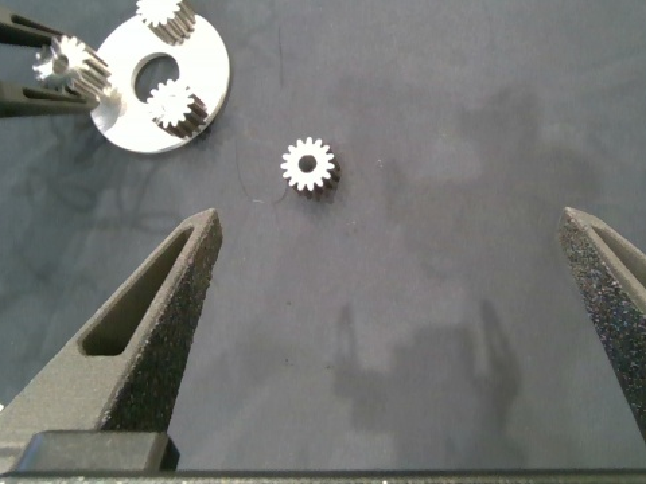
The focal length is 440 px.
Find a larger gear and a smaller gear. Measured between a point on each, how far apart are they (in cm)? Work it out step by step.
Larger gear: pixel (69, 67), depth ≈ 34.4 cm
Smaller gear: pixel (311, 170), depth ≈ 34.3 cm
Difference across the image ≈ 21.0 cm
Depth difference = 34.4 - 34.3 = 0.1 cm
Straight-line distance = √(difference across the image² + depth difference²) = √(21.0² + 0.1²) = 21.0 cm
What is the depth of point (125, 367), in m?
0.075
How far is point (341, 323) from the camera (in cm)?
33.3
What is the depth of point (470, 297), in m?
0.319
